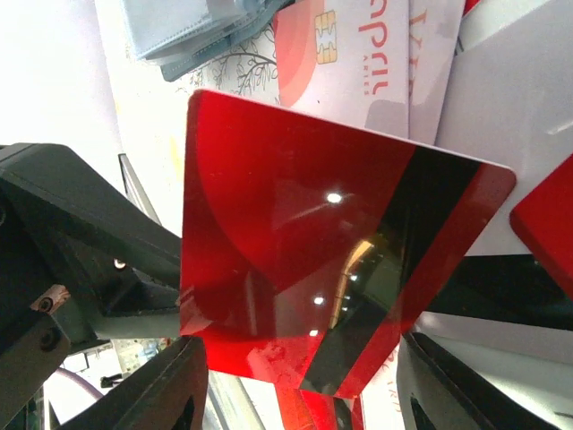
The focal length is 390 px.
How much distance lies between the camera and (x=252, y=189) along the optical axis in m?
0.073

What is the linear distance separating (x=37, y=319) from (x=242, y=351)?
0.072 meters

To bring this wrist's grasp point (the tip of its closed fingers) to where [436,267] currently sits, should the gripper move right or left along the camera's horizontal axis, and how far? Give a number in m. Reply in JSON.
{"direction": "right", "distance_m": 0.024}

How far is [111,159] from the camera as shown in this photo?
670mm

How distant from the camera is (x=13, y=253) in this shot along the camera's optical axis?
11.5cm

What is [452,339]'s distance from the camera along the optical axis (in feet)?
0.253

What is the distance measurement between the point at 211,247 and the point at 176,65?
118 millimetres

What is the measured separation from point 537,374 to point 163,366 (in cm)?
6.7

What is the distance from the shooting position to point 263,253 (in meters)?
0.082

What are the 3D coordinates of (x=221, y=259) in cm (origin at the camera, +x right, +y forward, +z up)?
(-1.4, 8.4, -1.0)

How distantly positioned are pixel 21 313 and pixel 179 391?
76mm

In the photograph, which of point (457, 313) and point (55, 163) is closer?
point (457, 313)

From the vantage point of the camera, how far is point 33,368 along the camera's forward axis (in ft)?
0.403

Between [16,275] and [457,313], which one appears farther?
[16,275]

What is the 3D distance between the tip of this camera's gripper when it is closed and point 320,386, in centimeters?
1.8

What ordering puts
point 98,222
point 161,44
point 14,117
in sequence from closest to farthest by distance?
point 98,222, point 161,44, point 14,117

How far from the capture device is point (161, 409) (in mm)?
69

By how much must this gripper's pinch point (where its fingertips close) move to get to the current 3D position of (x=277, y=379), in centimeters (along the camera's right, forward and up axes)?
(-0.8, 1.1, -1.1)

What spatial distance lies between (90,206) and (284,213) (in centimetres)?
5.6

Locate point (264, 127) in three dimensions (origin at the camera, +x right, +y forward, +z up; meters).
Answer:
(-0.004, 0.065, 0.015)

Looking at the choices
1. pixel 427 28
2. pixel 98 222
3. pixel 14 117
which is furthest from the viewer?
pixel 14 117

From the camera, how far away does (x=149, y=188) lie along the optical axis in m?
0.415

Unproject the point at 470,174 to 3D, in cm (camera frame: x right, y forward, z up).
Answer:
(3.0, 6.2, 0.7)

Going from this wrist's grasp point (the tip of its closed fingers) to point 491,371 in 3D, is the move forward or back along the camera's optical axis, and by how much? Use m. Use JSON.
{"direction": "back", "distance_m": 0.026}

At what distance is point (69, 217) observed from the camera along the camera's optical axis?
100 millimetres

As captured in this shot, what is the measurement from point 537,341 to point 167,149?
0.870 ft

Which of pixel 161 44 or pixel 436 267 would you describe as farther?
pixel 161 44
